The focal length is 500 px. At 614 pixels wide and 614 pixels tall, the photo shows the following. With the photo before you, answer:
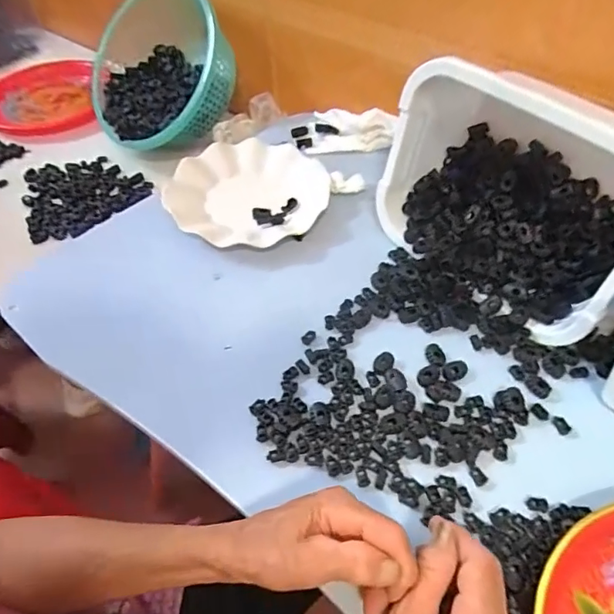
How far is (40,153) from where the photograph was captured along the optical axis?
82.2cm

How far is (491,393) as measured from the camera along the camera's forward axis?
0.438 meters

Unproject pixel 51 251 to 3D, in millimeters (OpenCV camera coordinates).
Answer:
(-327, -71, 648)

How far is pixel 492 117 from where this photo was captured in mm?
559

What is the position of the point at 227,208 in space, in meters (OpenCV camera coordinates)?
(-0.095, -0.117, 0.602)

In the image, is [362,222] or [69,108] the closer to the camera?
[362,222]

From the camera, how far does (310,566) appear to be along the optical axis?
0.291 m

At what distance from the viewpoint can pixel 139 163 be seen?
783 mm

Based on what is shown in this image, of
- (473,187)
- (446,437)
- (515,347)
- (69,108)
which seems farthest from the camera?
(69,108)

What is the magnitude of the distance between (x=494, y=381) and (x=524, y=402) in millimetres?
35

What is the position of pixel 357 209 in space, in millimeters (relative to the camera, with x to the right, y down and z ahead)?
(62, -119, 612)

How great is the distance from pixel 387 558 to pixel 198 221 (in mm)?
428

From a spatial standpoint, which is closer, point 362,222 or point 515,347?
point 515,347

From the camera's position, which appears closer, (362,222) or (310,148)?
(362,222)

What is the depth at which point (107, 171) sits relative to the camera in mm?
794

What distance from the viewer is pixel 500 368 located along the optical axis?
0.455 m

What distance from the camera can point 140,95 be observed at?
31.84 inches

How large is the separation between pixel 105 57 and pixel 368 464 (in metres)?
0.879

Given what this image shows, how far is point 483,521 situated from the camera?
1.205ft

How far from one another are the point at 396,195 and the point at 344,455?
292 millimetres

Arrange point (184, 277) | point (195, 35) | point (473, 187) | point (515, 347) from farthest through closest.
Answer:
point (195, 35) > point (184, 277) > point (473, 187) > point (515, 347)

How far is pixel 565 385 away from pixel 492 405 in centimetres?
7.4

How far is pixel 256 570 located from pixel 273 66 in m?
0.788
